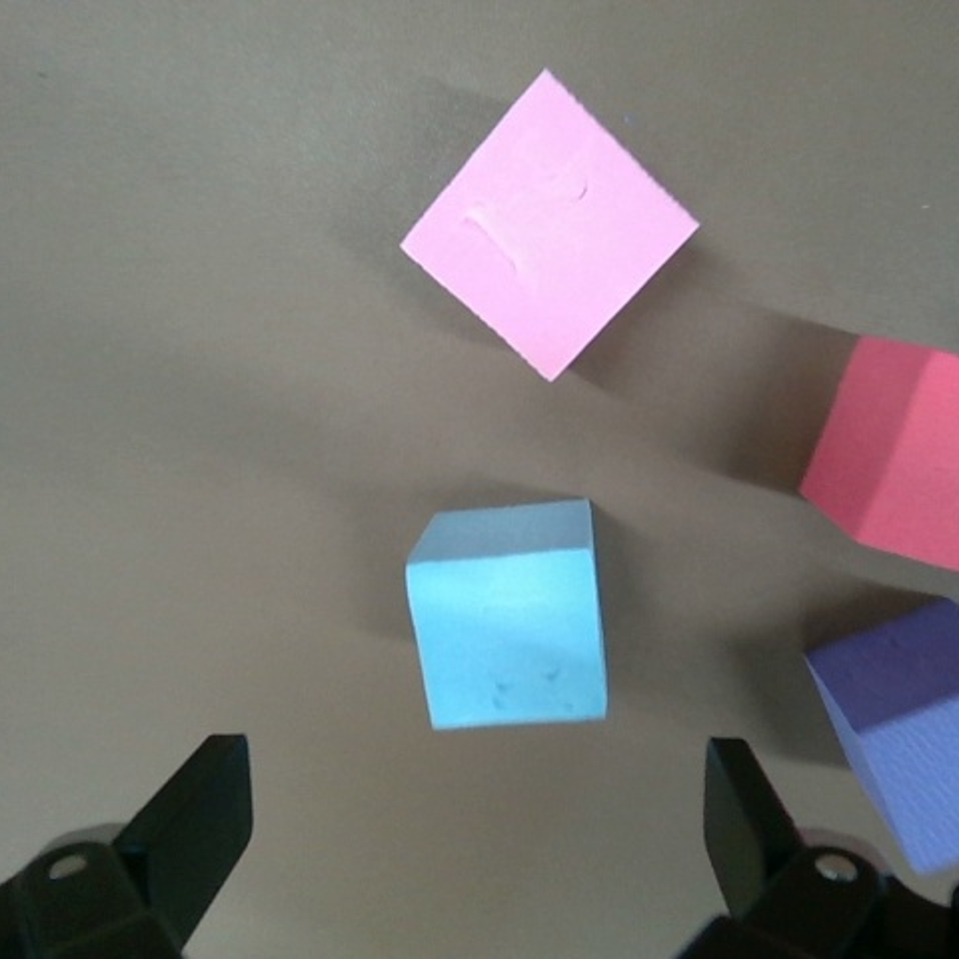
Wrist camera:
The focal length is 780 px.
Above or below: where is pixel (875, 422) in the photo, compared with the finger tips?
above

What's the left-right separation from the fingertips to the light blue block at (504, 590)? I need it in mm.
right: 3 mm

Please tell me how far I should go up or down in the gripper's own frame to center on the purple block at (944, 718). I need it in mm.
down: 21 mm

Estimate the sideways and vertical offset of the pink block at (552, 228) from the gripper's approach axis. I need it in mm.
right: 18 mm and up: 130 mm

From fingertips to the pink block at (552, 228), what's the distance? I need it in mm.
~147 mm

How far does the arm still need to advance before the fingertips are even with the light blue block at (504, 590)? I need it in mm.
~85 mm

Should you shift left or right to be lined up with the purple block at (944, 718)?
right

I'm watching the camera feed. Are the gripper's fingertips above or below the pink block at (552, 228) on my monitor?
below

